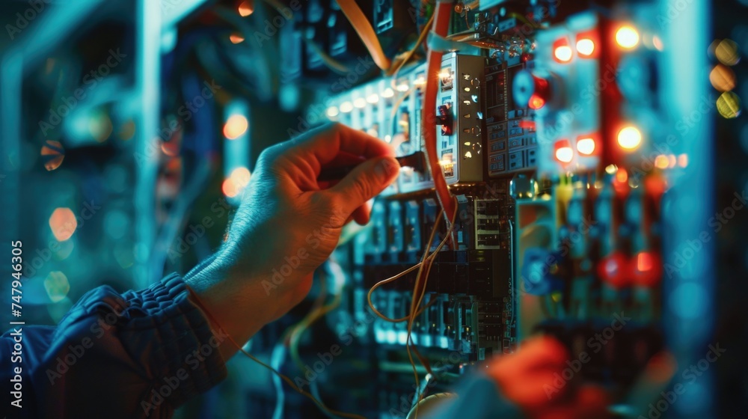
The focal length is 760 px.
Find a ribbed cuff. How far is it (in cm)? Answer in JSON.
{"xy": [173, 340], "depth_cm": 55.3}
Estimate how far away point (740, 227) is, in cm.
54.9
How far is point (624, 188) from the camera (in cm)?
54.7
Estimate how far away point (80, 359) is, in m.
0.53
